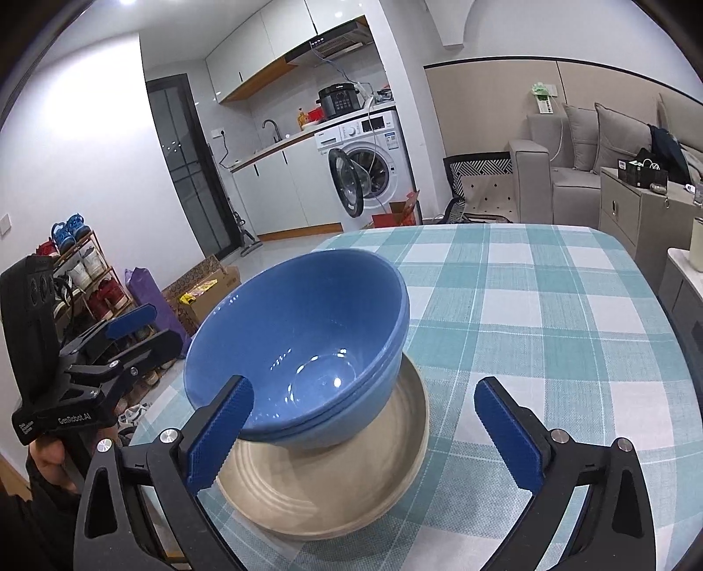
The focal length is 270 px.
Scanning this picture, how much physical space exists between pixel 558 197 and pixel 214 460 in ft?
4.942

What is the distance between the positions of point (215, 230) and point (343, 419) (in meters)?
2.729

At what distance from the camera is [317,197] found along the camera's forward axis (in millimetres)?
2049

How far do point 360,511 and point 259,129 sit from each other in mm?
3264

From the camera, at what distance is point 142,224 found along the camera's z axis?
118.3 cm

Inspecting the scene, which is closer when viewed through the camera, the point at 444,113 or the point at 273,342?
the point at 273,342

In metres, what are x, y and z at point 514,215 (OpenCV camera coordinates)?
(1.050, -0.614, 1.599)

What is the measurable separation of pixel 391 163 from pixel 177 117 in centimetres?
214.5

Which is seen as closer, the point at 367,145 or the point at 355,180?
the point at 355,180

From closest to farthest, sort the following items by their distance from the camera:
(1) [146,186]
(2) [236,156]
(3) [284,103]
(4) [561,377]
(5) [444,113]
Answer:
(4) [561,377]
(1) [146,186]
(5) [444,113]
(3) [284,103]
(2) [236,156]

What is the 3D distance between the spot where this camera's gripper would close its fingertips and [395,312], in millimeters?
52

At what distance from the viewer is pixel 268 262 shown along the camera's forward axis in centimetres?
211.4

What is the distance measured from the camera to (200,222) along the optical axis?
7.012ft

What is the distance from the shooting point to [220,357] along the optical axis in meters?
0.193

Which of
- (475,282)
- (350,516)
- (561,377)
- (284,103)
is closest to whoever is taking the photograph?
(350,516)

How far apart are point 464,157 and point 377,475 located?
2159mm

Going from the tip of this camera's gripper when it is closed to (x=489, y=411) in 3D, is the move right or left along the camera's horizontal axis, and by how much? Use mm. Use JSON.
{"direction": "right", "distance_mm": 49}

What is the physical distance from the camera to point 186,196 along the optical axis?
6.414 feet

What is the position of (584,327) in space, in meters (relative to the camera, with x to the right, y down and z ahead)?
(0.252, 0.027, 0.232)

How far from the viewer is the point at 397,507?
156 mm

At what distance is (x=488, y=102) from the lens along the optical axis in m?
1.386

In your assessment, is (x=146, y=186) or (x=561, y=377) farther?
(x=146, y=186)

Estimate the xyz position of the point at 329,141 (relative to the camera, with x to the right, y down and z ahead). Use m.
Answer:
(-0.240, -1.111, 1.590)

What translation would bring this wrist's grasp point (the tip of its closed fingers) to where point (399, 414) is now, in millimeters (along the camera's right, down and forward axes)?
(27, 53, 75)

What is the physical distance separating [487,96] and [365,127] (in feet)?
3.181

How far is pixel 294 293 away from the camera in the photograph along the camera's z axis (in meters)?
0.242

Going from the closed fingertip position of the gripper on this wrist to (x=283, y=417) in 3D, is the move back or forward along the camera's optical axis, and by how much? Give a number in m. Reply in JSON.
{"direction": "forward", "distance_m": 0.066}
